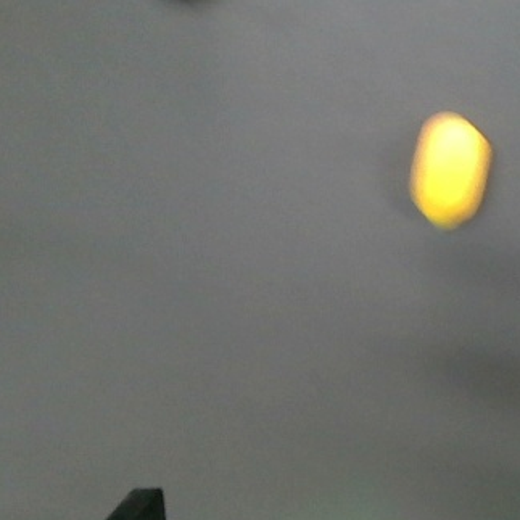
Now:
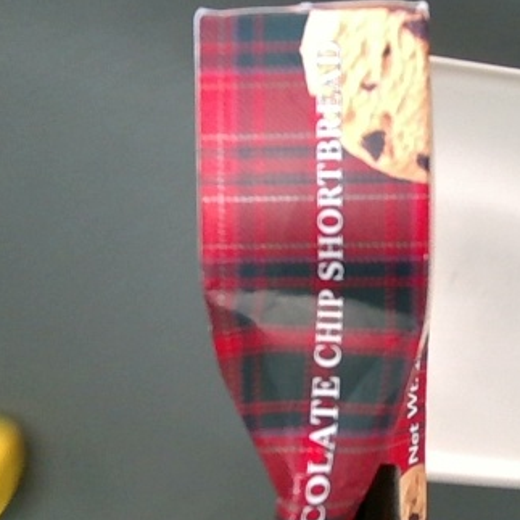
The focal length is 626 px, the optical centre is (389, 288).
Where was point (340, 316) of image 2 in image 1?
out of view
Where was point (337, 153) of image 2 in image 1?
out of view
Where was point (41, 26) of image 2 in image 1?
out of view
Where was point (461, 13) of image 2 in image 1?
out of view
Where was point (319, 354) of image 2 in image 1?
out of view
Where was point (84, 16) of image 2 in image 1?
out of view
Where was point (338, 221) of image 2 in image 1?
out of view
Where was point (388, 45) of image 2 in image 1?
out of view
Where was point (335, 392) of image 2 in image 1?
out of view
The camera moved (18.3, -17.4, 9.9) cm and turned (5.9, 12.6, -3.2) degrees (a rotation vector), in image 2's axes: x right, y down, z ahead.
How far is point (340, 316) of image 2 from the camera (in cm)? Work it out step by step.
Same point in image 1: out of view, so can't triangulate
Depth ~ 9.8 cm
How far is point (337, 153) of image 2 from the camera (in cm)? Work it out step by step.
Same point in image 1: out of view, so can't triangulate
Depth ~ 9.7 cm
